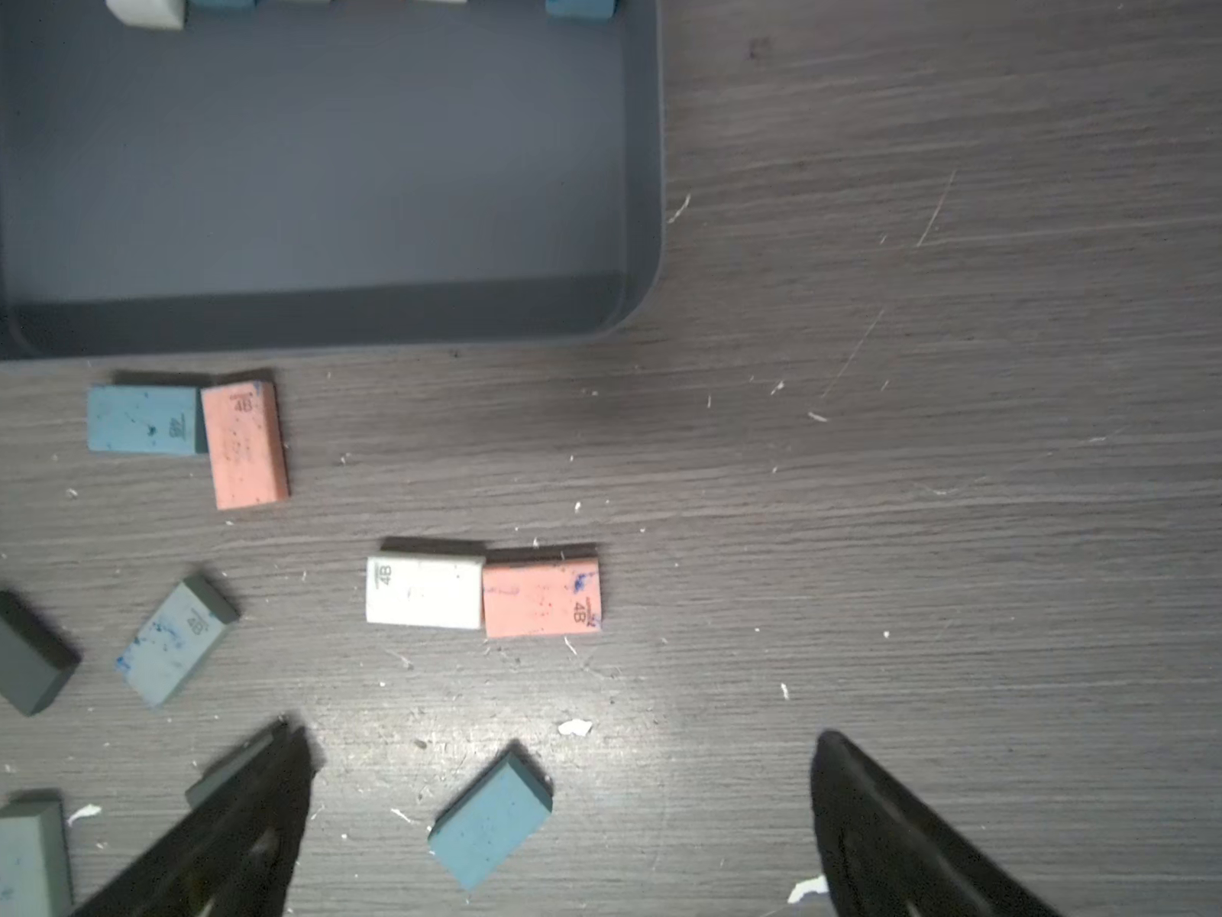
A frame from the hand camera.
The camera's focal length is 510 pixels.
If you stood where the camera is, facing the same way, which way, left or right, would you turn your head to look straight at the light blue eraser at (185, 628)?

Left.

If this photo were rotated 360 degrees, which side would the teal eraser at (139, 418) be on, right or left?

Left.

